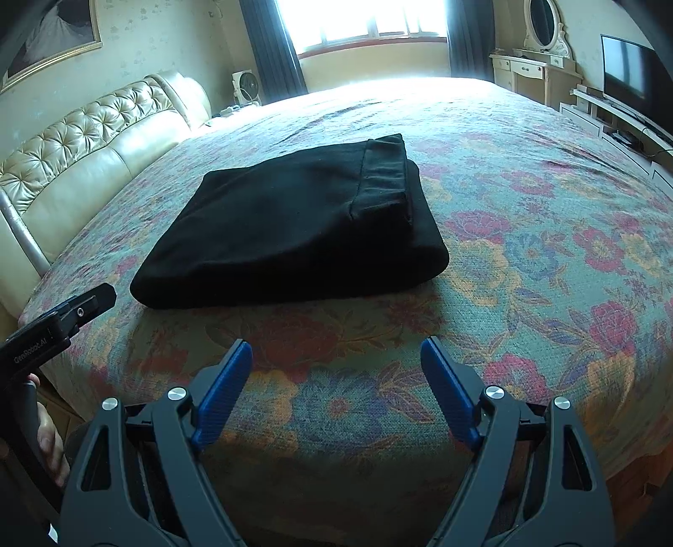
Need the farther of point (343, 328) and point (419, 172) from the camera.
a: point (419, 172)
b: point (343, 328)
a
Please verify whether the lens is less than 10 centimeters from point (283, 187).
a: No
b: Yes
a
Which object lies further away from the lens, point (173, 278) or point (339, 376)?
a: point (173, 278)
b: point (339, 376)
a
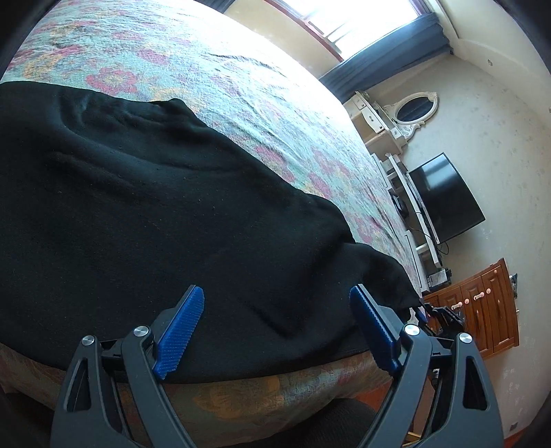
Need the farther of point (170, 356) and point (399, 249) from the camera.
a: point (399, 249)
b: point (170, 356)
a
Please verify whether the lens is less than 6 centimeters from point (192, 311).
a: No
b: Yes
a
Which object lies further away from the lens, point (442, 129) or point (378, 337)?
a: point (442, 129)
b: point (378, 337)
a
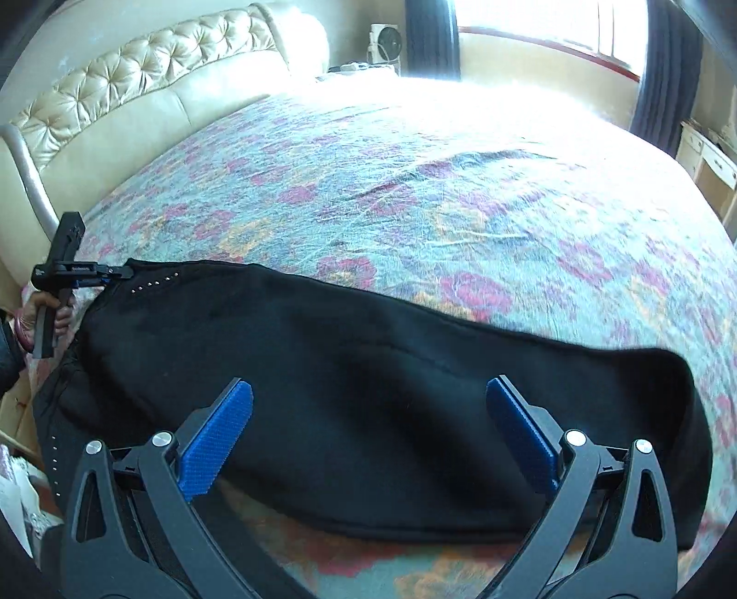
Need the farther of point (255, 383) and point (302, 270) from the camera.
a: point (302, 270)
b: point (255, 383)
a
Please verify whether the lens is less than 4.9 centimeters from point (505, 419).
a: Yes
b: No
b
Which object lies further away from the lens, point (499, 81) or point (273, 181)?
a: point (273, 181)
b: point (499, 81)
b
